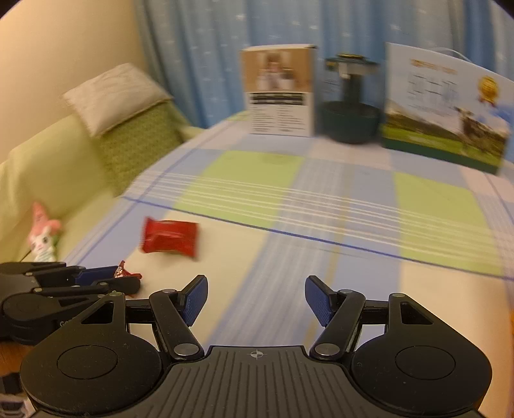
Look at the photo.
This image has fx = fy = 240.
the pink plush toy @ (50,225) distance from lens: 836 millimeters
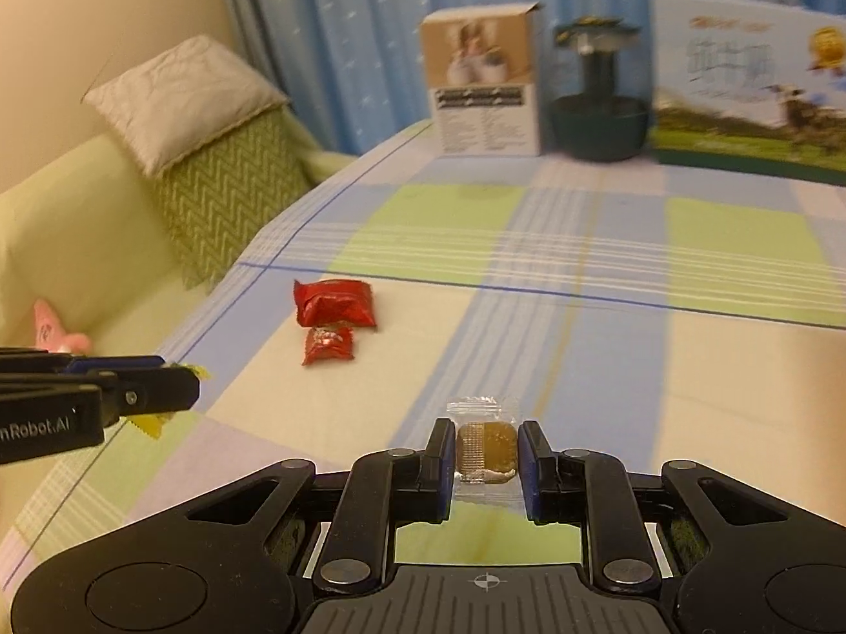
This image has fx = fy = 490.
the small red packet @ (324,302) distance from lens: 342 millimeters
